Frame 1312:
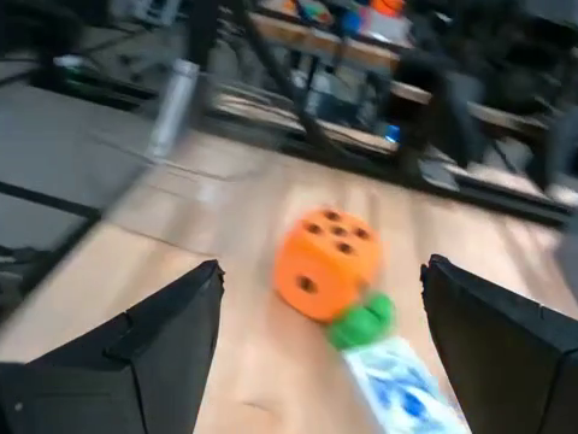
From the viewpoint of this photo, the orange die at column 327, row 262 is 13.5 inches away.
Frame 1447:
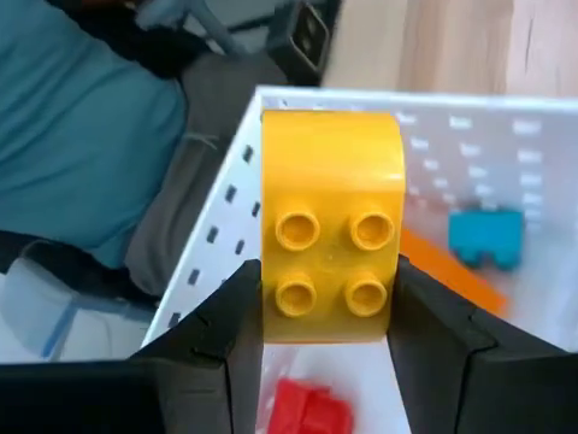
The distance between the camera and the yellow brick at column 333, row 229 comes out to 3.4 inches.
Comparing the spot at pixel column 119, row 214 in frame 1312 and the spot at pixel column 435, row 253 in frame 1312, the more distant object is the spot at pixel column 435, row 253 in frame 1312.
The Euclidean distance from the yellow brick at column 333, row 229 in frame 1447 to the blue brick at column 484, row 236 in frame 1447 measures 5.7 inches.
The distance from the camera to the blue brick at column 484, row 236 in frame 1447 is 7.8 inches.
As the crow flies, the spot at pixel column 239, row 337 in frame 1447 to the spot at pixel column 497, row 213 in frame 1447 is 6.8 inches.
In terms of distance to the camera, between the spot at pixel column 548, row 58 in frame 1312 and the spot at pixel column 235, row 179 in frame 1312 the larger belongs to the spot at pixel column 235, row 179 in frame 1312.
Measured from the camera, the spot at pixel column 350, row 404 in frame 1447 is 8.9 inches away.
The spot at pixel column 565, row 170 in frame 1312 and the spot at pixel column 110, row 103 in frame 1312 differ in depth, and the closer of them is the spot at pixel column 565, row 170 in frame 1312.
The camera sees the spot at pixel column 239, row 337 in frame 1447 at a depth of 2.7 inches.
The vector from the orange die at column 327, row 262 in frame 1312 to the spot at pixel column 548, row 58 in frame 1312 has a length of 9.1 inches.
